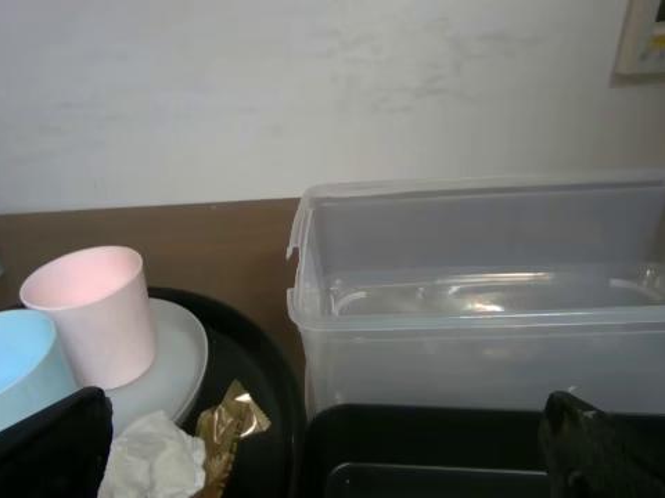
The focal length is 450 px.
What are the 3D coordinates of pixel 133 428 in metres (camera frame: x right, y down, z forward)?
(-0.102, 0.092, 0.228)

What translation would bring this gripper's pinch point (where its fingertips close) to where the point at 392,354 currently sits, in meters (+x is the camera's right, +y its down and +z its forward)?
(0.034, 0.021, 0.143)

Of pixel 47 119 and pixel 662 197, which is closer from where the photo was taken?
pixel 662 197

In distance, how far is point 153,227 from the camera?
1.883 feet

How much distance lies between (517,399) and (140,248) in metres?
0.437

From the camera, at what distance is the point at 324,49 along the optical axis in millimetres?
534

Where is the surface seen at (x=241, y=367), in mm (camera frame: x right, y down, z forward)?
(-68, 88, 334)

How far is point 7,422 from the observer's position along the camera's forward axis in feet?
0.749

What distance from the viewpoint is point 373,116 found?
1.881 ft

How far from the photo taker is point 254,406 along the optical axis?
0.964 ft

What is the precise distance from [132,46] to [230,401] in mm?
455

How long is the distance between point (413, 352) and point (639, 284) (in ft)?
0.954

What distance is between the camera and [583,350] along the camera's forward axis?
0.770ft

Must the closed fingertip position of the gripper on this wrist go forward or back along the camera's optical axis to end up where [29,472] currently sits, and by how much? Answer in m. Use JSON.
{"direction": "back", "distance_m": 0.026}

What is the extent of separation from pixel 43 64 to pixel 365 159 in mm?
419

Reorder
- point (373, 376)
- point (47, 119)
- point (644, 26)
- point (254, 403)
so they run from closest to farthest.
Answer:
1. point (373, 376)
2. point (254, 403)
3. point (644, 26)
4. point (47, 119)

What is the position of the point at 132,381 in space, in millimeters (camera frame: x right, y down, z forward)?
(-147, 97, 327)

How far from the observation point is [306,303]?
25.6cm

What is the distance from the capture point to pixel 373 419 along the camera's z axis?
0.251m

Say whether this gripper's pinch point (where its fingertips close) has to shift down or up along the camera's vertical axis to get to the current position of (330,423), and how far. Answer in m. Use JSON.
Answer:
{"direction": "down", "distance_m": 0.063}

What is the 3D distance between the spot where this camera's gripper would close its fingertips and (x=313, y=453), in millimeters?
169

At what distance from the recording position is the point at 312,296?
0.284m

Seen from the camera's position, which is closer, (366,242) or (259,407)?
(259,407)

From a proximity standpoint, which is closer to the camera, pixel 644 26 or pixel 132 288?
pixel 132 288

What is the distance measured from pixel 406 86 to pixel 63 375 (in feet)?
1.558

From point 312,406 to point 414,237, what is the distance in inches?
7.65

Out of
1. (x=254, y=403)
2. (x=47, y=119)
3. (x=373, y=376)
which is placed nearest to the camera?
(x=373, y=376)
